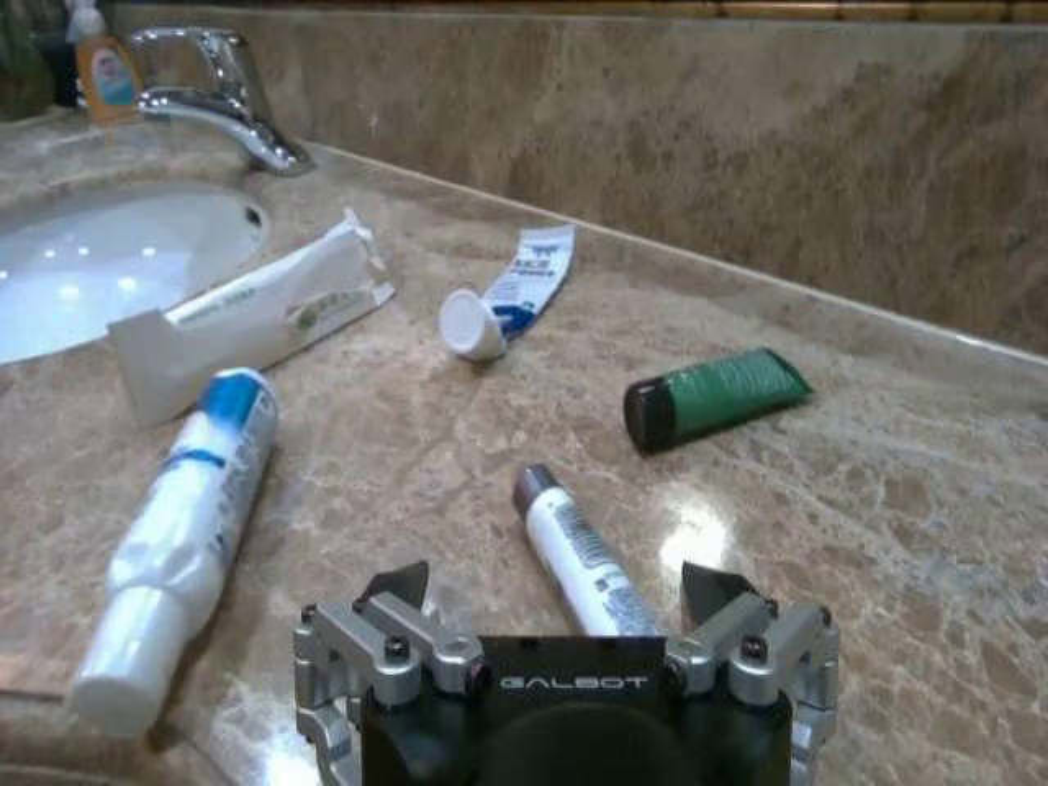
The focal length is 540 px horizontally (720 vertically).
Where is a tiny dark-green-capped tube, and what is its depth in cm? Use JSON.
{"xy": [682, 405], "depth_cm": 26.1}
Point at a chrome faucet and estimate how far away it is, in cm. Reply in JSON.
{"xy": [238, 107], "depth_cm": 61.4}
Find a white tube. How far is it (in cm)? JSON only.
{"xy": [172, 560], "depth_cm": 19.6}
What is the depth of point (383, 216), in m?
0.521
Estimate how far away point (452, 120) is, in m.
0.531
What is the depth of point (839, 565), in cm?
21.4
